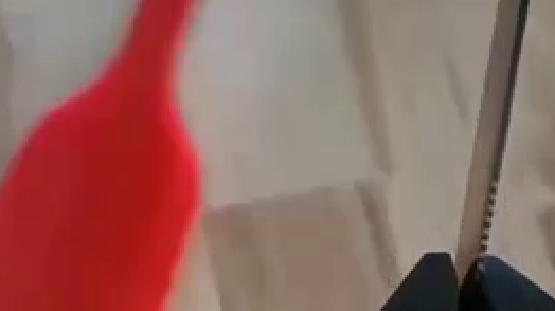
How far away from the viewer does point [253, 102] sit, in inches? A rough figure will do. 6 in
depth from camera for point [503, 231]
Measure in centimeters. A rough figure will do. 15 cm
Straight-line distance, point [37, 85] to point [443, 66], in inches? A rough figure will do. 3 in
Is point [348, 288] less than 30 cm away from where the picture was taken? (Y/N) Y
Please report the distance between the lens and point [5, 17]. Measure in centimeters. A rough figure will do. 15 cm
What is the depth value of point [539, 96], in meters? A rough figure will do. 0.15 m
